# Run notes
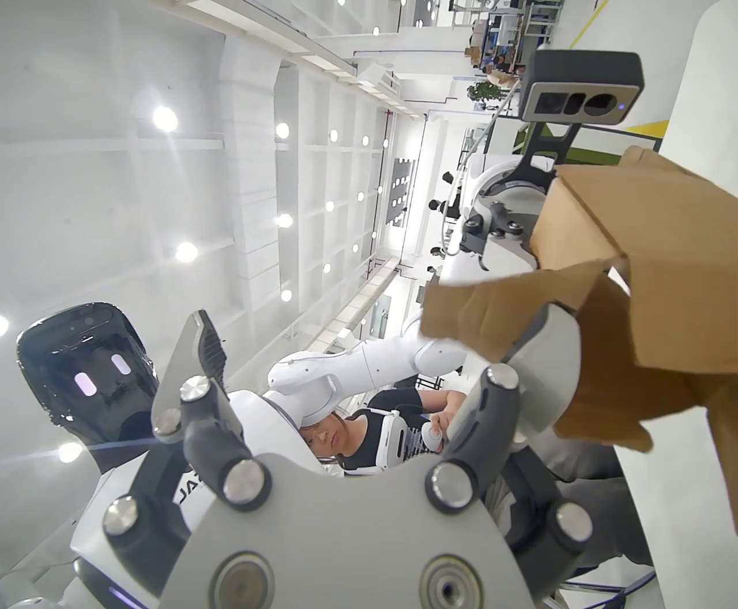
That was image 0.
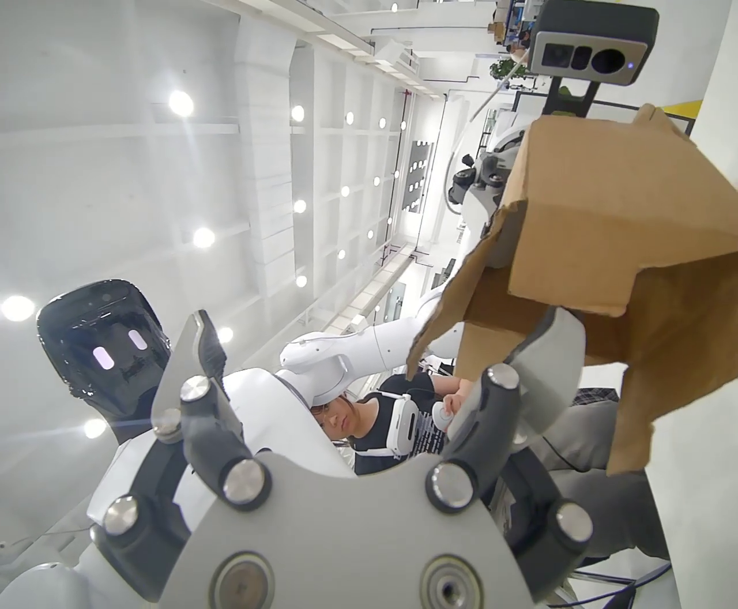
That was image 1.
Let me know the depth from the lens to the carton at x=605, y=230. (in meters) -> 0.09
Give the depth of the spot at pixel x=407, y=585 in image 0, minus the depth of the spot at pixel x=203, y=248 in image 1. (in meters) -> -3.88
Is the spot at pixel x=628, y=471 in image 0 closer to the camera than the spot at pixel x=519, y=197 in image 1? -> no
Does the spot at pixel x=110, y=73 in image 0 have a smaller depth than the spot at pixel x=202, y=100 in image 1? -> yes
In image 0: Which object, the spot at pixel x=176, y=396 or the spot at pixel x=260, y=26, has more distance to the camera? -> spot at pixel x=260, y=26
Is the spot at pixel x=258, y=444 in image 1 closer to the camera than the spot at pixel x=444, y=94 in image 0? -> yes
